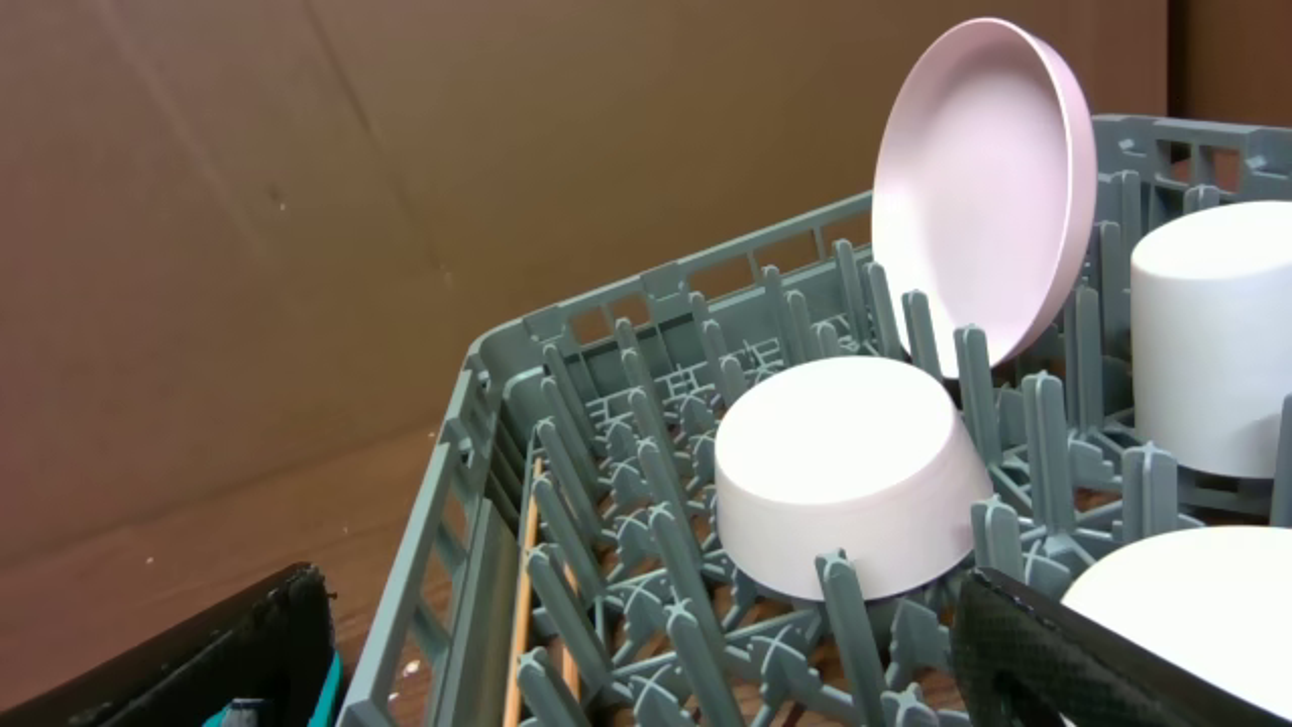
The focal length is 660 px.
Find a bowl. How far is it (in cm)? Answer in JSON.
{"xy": [844, 455], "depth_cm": 25.2}
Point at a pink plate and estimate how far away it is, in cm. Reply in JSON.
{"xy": [984, 172], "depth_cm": 36.0}
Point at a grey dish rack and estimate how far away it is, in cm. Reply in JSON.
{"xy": [612, 483], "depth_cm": 40.1}
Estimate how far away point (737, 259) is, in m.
0.51
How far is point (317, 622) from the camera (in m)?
0.09
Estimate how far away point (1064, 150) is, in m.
0.29
